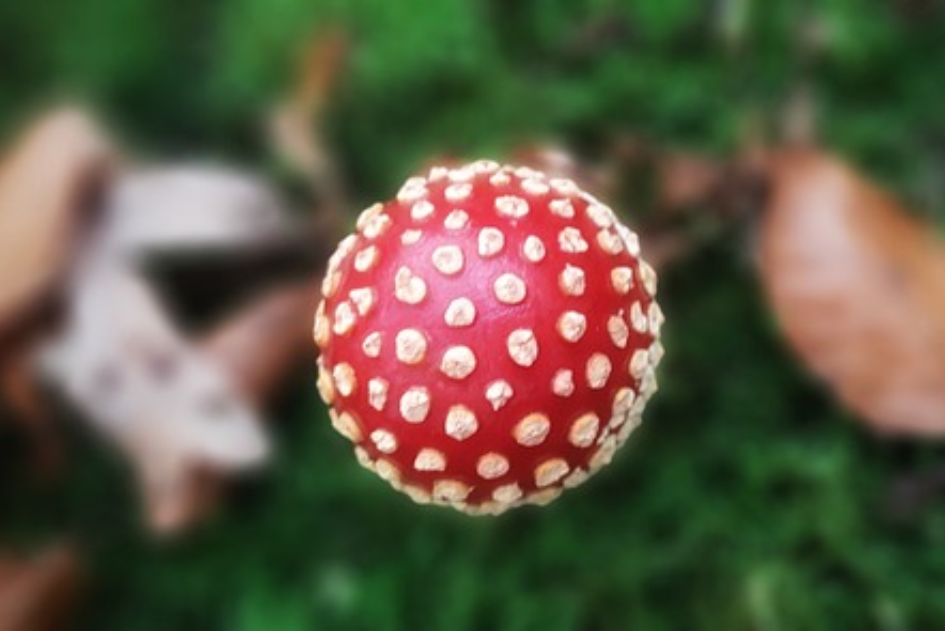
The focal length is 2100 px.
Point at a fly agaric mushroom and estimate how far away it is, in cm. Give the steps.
Location: (488, 336)
Endpoints: (385, 478), (591, 195)
Size in pixels = √((591 - 385)² + (478 - 195)²) = 350 px
True size ≈ 6.2 cm
Depth = focal length · true size / size in pixels = 2100 · 6.2 / 350 = 37.2 cm
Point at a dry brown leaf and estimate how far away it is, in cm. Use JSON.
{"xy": [877, 302], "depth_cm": 44.7}
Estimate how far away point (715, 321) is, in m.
0.481
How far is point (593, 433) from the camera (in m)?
0.377
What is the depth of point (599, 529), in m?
0.455
